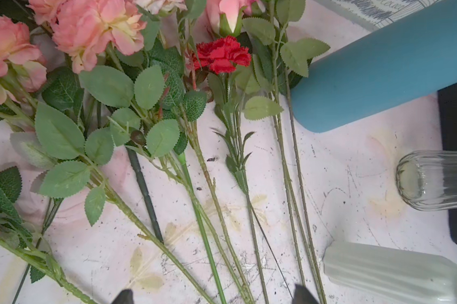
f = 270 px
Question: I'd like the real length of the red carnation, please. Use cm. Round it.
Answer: 6 cm

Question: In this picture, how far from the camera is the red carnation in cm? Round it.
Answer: 31 cm

